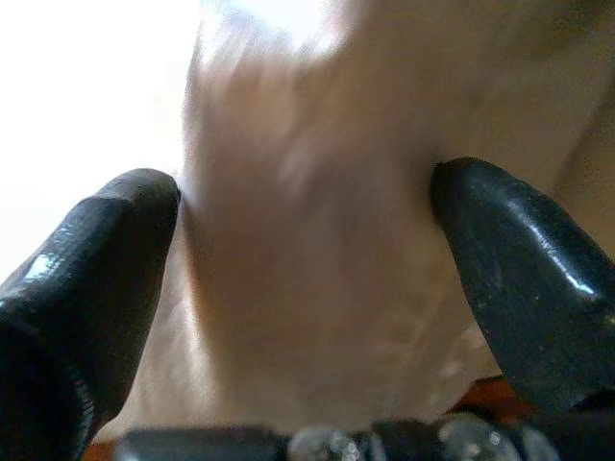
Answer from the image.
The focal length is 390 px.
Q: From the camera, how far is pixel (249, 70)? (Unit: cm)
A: 8.0
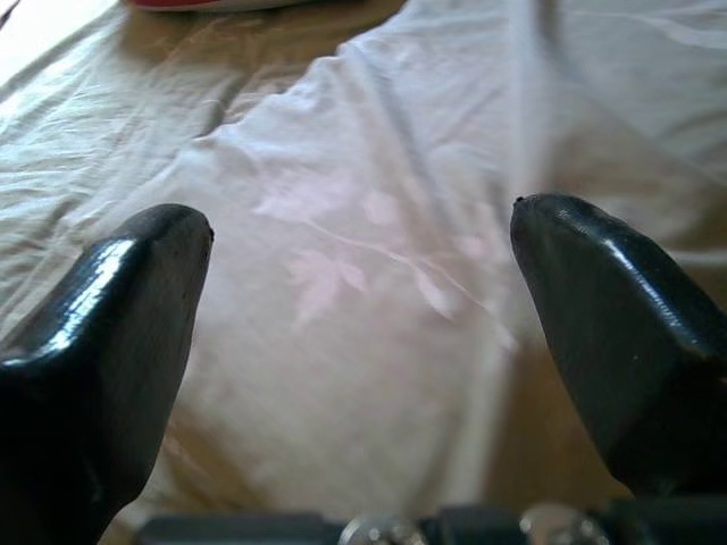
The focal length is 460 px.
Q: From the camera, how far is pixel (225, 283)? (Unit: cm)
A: 22.3
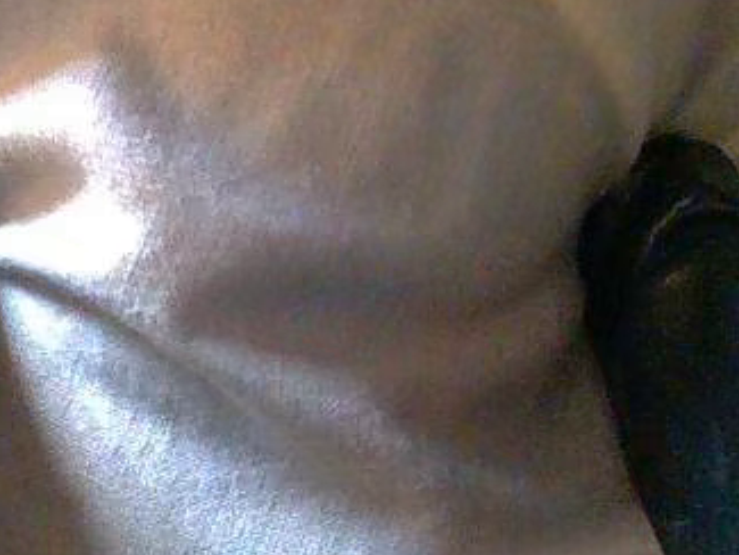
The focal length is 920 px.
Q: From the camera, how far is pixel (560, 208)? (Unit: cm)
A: 8.1
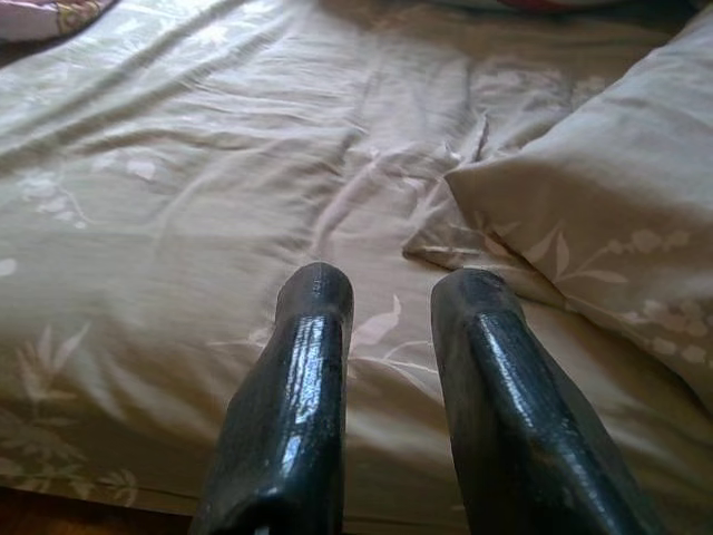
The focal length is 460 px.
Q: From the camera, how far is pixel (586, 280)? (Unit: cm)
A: 29.6
